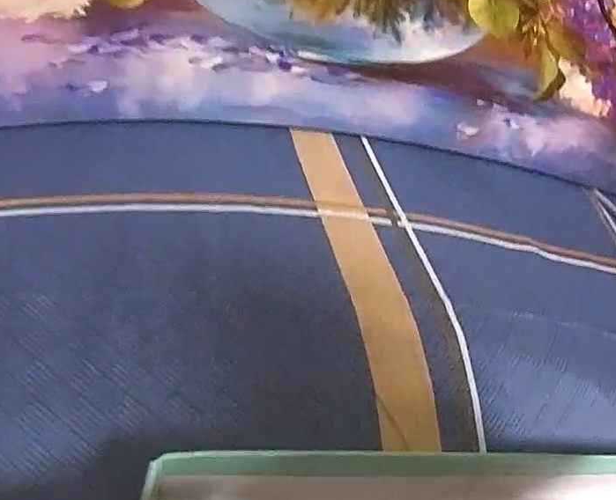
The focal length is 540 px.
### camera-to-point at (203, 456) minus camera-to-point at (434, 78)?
-17.2 cm.

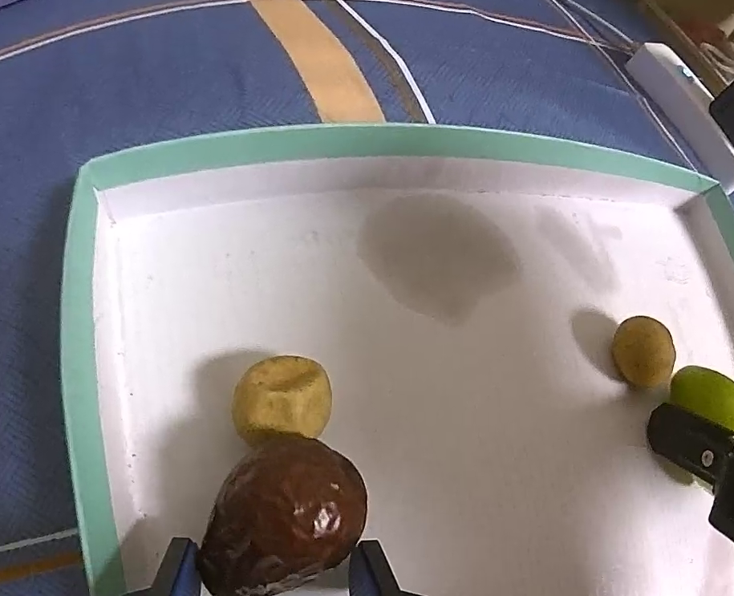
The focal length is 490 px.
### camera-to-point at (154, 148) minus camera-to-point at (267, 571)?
3.7 cm.

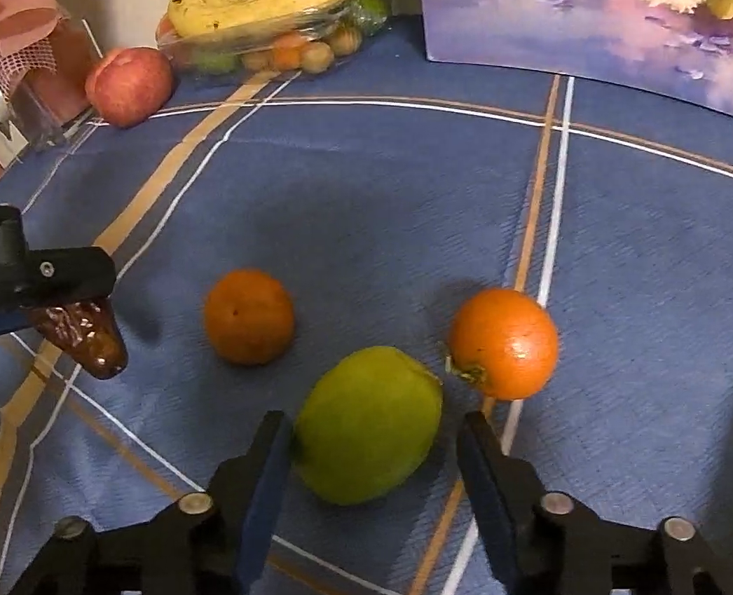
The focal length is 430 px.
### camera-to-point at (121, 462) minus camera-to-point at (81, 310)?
2.7 cm.

